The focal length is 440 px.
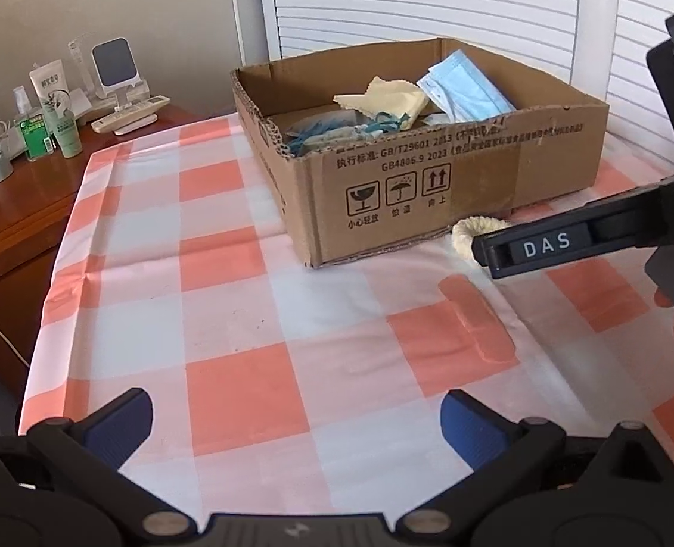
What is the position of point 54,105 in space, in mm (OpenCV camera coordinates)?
(-416, -259, 533)

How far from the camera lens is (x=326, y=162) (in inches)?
8.97

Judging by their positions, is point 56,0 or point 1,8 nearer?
point 1,8

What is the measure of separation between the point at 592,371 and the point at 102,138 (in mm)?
728

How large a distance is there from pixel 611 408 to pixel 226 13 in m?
1.063

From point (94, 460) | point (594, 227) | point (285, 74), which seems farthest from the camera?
point (285, 74)

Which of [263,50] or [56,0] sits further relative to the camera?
[263,50]

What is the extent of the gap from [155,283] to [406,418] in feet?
0.585

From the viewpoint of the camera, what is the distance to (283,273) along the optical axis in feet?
0.903

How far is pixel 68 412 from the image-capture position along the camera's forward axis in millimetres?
194

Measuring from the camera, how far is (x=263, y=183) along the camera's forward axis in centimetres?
35.9

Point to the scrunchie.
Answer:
[471, 234]

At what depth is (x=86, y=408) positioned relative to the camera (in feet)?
0.652

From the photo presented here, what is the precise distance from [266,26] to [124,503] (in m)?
1.113

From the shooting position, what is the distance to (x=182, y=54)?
0.889 metres

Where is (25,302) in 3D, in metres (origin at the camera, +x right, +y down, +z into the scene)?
(-0.430, 0.037, 0.507)

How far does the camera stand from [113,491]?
62mm

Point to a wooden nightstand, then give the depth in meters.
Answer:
(3, 222), 0.465 meters

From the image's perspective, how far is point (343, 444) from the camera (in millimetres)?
188
